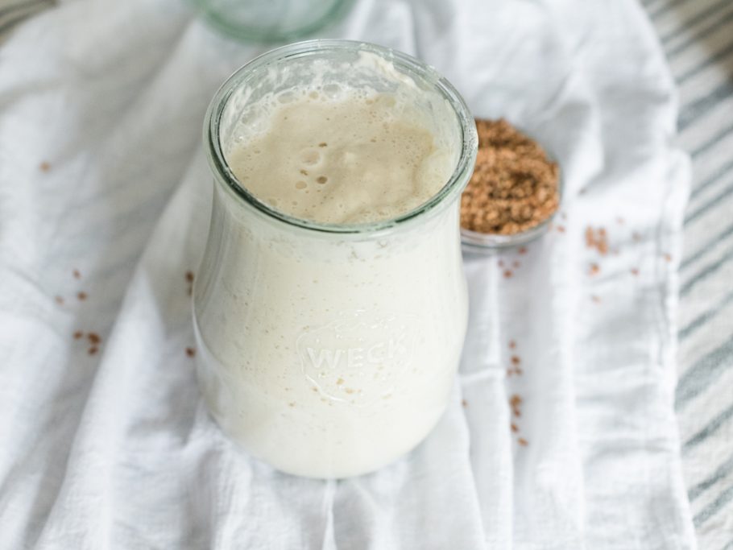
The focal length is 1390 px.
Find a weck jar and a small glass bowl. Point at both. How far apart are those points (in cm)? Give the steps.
Weck jar: pixel (332, 287), depth: about 52.9 cm
Small glass bowl: pixel (510, 240), depth: about 68.8 cm
Gap in the image plane: about 8.2 cm
Depth gap = 68.8 - 52.9 = 15.9 cm
Straight-line distance = sqrt(gap in the image plane^2 + depth gap^2) = sqrt(8.2^2 + 15.9^2) = 17.9 cm
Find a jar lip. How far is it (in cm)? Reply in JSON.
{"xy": [328, 46], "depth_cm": 57.5}
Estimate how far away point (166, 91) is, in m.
0.744
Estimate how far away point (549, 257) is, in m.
0.696
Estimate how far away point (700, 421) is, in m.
0.655
